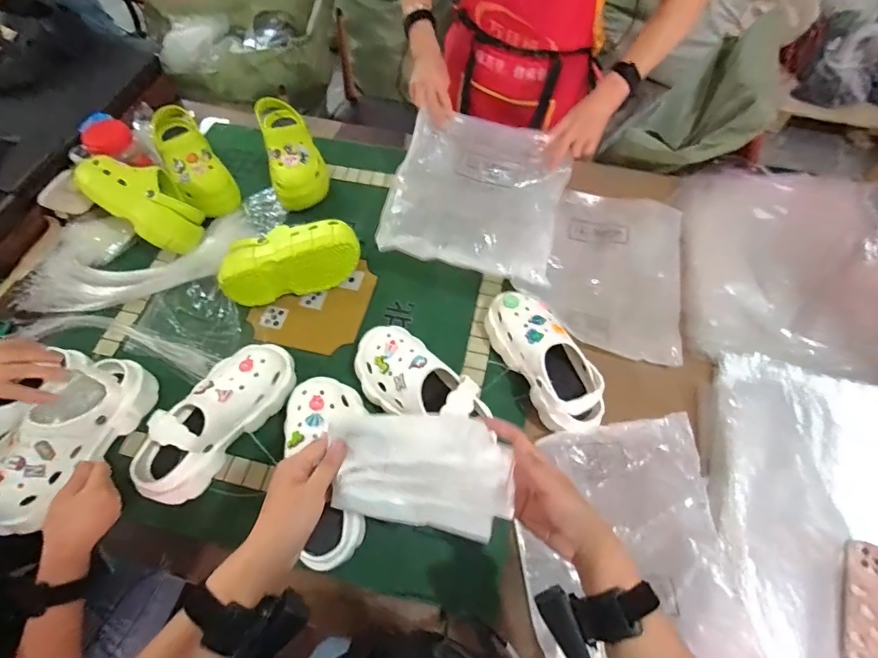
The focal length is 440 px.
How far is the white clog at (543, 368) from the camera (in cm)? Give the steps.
Edges: (500, 293), (591, 428)
Physical size: about 27.5 cm
Size in the image = sqrt((591 - 500)^2 + (428 - 293)^2) = 163 px
Distance = focal length * physical size / size in the image = 440 * 27.5 / 163 = 74.2 cm
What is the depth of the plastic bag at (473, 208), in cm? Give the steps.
Edges: (390, 186), (555, 223)
Physical size: about 30.7 cm
Size in the image = sqrt((555 - 390)^2 + (223 - 186)^2) = 169 px
Distance = focal length * physical size / size in the image = 440 * 30.7 / 169 = 79.9 cm
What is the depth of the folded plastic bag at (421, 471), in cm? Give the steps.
Edges: (329, 436), (513, 478)
Physical size: about 18.0 cm
Size in the image = sqrt((513 - 329)^2 + (478 - 436)^2) = 189 px
Distance = focal length * physical size / size in the image = 440 * 18.0 / 189 = 41.9 cm
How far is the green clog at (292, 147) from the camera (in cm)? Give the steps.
Edges: (263, 98), (314, 206)
Physical size: about 25.9 cm
Size in the image = sqrt((314 - 263)^2 + (206 - 98)^2) = 119 px
Distance = focal length * physical size / size in the image = 440 * 25.9 / 119 = 95.8 cm
